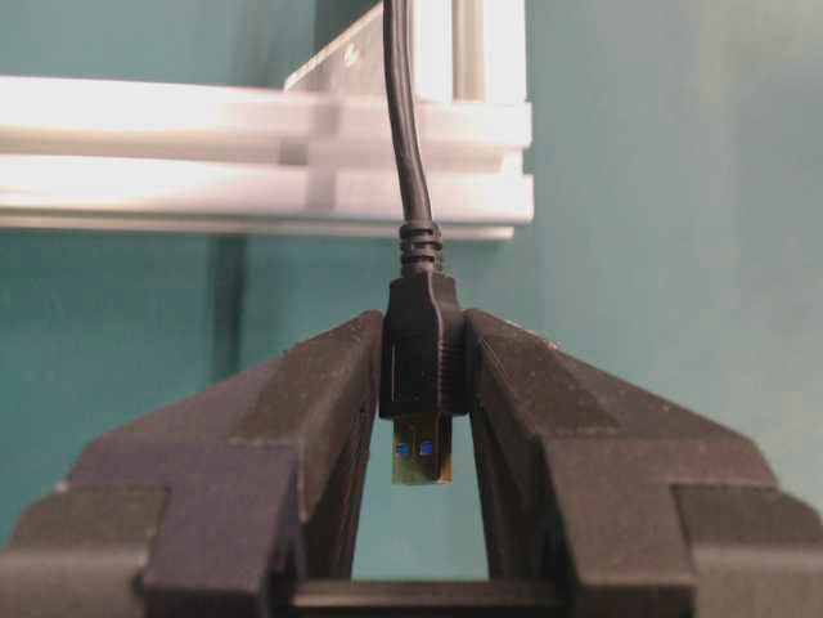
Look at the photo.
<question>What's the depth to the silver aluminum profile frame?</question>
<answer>~7.6 inches</answer>
